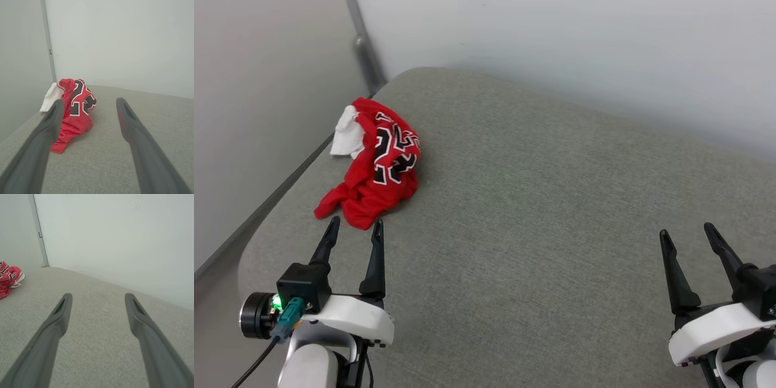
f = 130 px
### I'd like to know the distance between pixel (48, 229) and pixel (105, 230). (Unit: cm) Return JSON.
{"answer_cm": 44.2}

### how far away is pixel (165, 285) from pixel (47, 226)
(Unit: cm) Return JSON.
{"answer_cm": 77.4}

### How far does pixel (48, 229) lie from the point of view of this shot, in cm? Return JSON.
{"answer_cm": 83.2}

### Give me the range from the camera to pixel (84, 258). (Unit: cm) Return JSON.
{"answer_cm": 74.0}

